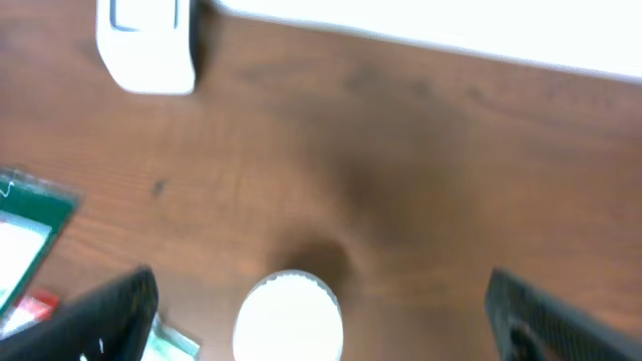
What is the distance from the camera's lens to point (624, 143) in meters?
0.45

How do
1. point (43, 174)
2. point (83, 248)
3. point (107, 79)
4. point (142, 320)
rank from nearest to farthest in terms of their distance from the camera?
point (142, 320)
point (83, 248)
point (43, 174)
point (107, 79)

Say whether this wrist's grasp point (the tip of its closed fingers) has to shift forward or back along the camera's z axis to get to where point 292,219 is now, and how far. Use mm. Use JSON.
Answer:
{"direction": "forward", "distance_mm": 262}

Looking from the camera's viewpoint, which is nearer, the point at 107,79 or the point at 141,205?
the point at 141,205

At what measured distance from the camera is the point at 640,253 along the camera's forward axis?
1.271ft

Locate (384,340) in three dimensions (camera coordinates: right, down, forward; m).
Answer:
(0.066, 0.161, 0.323)

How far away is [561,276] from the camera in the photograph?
366 mm

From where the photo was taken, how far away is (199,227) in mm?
343

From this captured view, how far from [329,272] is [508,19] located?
39.2cm

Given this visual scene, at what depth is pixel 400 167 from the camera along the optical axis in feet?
1.29

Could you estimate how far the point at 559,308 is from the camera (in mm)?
73

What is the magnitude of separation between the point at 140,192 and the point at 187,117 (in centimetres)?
10.1

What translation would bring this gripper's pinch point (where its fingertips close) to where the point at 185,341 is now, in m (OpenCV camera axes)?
(-0.125, 0.118, 0.209)

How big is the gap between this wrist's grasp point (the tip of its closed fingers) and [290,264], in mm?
252

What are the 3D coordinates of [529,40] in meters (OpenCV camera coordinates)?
(0.291, -0.191, 0.444)

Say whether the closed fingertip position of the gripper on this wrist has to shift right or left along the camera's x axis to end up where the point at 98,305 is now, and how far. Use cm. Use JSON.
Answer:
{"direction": "left", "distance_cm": 5.0}

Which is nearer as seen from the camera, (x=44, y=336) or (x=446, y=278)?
(x=44, y=336)

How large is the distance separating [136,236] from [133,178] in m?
0.06

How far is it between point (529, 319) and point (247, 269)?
0.29 meters

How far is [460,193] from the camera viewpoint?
0.39 meters

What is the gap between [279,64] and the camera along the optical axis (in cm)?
42.8

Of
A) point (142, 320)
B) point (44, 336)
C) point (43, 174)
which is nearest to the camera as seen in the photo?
point (44, 336)

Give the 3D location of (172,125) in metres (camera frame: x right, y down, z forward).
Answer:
(-0.171, -0.063, 0.381)

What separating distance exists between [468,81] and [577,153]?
0.17m

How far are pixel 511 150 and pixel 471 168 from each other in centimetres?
6.6

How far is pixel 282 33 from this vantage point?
1.469ft
